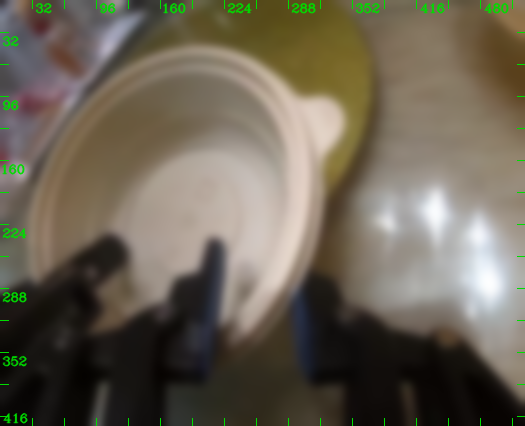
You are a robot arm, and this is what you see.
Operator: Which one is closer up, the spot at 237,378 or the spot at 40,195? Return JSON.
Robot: {"estimate": "spot at 40,195"}
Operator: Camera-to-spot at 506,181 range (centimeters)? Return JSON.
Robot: {"estimate_cm": 14.6}
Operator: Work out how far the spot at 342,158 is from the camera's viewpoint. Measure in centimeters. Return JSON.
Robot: {"estimate_cm": 17.7}
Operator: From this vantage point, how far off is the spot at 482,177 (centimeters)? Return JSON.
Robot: {"estimate_cm": 15.4}
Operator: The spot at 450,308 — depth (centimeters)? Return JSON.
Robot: {"estimate_cm": 14.1}
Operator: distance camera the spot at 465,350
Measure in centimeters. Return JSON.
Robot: {"estimate_cm": 6.7}
